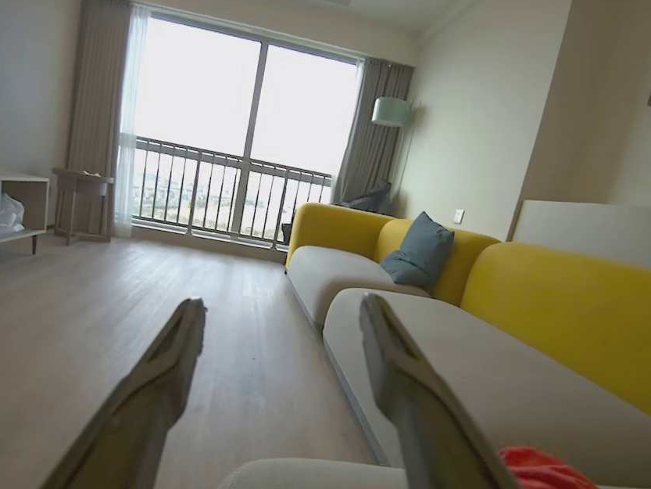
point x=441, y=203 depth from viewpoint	99 in
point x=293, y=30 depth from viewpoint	128 in
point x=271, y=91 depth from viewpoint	137 in
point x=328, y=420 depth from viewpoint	48 in
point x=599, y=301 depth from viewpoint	41 in
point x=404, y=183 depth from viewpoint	124 in
